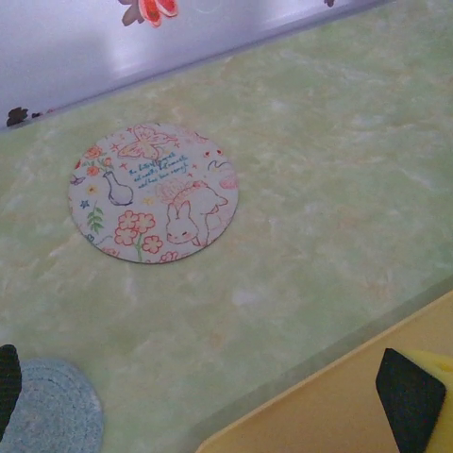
> If the image is split into two equal columns numbered 0 and 1 from the right, which holds the butterfly-and-rabbit coaster seen at column 153, row 189, column 0 or column 1? Format: JSON
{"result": "column 1"}
> In photo terms, if a rope tied to the blue-grey woven coaster seen at column 57, row 415 is pulled leftwards, does the blue-grey woven coaster seen at column 57, row 415 move away from the centre or toward the centre? Format: JSON
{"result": "away from the centre"}
> After a horizontal flip of this frame, like a selfie preview, where would the blue-grey woven coaster seen at column 57, row 415 appear: right or left? Format: JSON
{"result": "right"}
> Suppose I mirror this picture across its horizontal axis. Would the butterfly-and-rabbit coaster seen at column 153, row 189 then appear on the left or right? Format: JSON
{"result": "left"}
